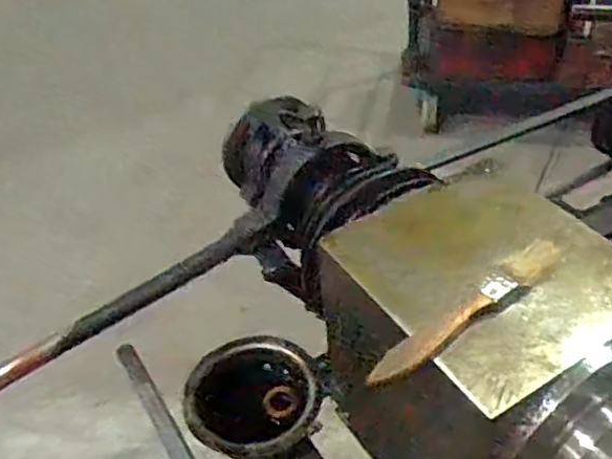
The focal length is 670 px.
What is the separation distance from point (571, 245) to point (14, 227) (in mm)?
423

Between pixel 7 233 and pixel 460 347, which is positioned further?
pixel 7 233

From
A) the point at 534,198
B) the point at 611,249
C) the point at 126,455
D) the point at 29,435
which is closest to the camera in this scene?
the point at 611,249

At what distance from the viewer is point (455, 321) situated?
39.0 centimetres

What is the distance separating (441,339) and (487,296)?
0.135 feet

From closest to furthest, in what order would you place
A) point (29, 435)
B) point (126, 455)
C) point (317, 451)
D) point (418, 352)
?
1. point (418, 352)
2. point (317, 451)
3. point (29, 435)
4. point (126, 455)

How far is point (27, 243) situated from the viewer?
0.601 meters

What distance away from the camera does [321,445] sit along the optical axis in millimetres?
644

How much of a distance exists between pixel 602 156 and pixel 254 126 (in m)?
0.400

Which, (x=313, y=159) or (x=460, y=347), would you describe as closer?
(x=460, y=347)

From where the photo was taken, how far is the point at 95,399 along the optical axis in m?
1.448

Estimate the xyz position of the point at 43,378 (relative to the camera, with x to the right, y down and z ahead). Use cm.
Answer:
(-49.5, 28.2, 129.3)

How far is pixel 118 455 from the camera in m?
1.578

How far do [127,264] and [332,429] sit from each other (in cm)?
37.7

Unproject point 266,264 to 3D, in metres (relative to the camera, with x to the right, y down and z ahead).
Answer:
(-0.034, 0.031, 0.594)

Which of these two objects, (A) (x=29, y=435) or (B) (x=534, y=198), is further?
(A) (x=29, y=435)

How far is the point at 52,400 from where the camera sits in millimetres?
1374

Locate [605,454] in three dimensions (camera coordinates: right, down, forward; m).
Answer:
(0.169, 0.127, 0.372)

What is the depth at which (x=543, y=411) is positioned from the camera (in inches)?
14.16

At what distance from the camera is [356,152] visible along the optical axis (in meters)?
0.612

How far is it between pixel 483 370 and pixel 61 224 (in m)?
0.473

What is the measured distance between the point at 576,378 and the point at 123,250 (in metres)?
0.642

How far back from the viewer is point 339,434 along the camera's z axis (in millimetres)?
638
